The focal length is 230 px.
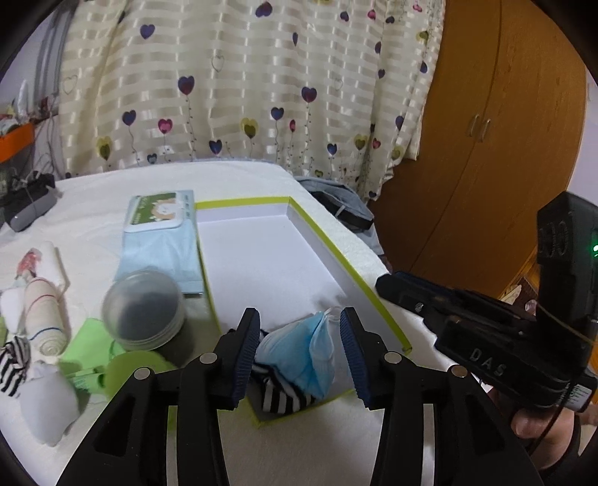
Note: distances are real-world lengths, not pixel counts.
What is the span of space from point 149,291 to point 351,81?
90.0 cm

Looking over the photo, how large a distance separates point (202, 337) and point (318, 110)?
829 mm

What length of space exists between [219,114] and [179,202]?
49.3cm

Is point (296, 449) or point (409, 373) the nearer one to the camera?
point (409, 373)

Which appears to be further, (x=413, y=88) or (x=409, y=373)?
(x=413, y=88)

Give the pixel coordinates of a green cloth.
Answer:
(93,344)

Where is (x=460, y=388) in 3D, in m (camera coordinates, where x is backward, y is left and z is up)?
(-0.053, -0.054, -0.045)

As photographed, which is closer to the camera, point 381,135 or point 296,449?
point 296,449

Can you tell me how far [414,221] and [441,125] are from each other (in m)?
0.447

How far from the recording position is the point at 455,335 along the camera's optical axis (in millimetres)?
84

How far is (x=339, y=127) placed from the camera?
2.582ft

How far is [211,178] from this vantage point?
42.9 cm

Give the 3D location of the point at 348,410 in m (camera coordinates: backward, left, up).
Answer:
(-0.160, -0.042, -0.133)

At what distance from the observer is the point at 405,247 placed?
0.995 meters

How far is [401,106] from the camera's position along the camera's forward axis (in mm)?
713

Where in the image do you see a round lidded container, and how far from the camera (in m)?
(143,310), 0.135 m

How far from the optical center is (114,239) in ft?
0.810

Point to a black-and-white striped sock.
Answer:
[284,400]

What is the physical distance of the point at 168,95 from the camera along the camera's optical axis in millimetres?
477

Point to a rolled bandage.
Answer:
(45,322)

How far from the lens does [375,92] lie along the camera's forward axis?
0.728m

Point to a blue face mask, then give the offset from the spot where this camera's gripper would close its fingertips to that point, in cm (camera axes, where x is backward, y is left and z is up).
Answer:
(299, 354), offset (-1.8, -0.1, -3.5)
